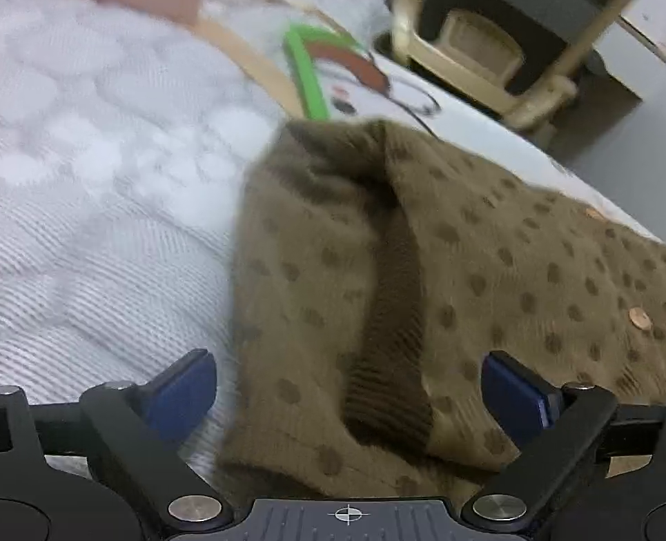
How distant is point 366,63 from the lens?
1.363ft

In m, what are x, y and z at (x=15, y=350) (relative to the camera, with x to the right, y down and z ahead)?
(-0.095, 0.026, 0.131)

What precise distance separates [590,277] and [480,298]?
8.0 cm

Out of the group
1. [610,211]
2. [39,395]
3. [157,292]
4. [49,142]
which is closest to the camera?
[39,395]

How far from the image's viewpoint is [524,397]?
0.111 meters

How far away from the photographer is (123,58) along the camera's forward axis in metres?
0.283

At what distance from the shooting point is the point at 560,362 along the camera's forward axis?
209 millimetres

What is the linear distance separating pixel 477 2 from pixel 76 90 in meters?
1.049

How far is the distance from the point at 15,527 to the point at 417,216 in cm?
18.9

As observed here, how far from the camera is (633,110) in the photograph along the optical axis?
147.5 centimetres

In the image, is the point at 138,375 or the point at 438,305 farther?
the point at 438,305

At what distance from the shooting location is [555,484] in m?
0.064

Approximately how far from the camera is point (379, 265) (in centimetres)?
22.1

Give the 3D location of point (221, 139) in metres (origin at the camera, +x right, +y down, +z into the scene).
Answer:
(-0.060, -0.070, 0.266)

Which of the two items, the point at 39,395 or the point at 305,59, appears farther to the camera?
the point at 305,59

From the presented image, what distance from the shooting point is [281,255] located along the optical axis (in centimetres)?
20.8

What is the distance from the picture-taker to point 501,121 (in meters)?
1.111

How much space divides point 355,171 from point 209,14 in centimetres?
24.4

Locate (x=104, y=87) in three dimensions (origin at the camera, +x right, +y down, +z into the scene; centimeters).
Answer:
(-12.8, -10.0, 25.2)

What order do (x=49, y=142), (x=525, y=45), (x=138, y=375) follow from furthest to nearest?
(x=525, y=45), (x=49, y=142), (x=138, y=375)

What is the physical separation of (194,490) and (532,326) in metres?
0.180

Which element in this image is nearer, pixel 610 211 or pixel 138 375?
pixel 138 375

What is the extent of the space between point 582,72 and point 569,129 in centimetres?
83.6
